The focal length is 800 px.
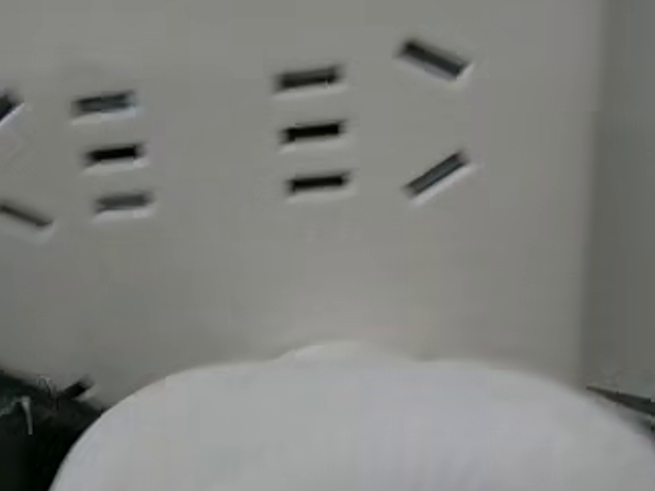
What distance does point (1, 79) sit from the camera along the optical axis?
3.86 inches

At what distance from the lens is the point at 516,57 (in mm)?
95

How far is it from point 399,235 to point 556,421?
3.7cm

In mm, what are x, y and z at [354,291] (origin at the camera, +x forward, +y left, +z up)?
(108, -4, -6)

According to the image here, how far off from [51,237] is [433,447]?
0.203 ft

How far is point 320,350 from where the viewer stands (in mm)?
110

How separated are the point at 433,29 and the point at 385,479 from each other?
0.168 ft

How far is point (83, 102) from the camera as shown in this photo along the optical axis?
0.323 feet

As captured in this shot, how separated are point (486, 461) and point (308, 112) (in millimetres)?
47

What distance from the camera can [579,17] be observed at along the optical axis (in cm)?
9.3

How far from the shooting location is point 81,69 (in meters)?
0.097

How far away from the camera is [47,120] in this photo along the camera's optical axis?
3.93 inches

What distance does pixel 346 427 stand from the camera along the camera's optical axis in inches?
2.96

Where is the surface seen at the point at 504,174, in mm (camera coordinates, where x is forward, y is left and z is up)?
(101, -21, 8)

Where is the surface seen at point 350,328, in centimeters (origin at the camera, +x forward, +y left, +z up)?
(11.0, -0.3, -1.2)

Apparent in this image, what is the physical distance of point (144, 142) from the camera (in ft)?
0.330
